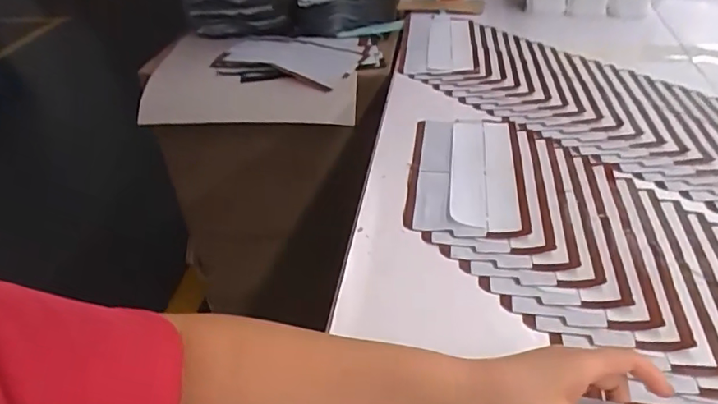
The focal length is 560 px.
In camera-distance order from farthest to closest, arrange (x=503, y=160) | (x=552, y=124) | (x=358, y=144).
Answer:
(x=358, y=144)
(x=552, y=124)
(x=503, y=160)

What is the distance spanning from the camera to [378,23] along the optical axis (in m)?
1.075

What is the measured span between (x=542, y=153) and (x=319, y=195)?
442 millimetres

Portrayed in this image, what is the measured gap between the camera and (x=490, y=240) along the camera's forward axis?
1.776 ft

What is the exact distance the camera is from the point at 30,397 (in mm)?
226

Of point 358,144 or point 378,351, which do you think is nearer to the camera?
point 378,351

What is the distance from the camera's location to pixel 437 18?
106.7cm

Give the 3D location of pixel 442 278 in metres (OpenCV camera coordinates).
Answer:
(0.078, 0.072, 0.518)

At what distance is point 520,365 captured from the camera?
35.7cm

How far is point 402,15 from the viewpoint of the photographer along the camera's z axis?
1111 mm

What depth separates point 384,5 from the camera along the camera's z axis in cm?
109.2

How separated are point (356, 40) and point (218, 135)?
0.328 meters

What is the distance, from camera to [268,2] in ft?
3.554

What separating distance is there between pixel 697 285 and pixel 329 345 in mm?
328

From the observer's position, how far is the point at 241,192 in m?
1.036

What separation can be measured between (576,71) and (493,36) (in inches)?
7.20

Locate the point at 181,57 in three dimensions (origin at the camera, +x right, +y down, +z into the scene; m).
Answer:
(-0.328, -0.266, 1.023)

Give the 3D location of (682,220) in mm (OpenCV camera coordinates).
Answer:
(323, 18, 554)

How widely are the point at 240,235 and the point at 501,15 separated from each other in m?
0.679

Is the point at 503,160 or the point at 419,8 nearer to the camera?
the point at 503,160

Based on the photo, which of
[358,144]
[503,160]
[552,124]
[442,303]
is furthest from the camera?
[358,144]

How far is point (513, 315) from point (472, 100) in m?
0.412
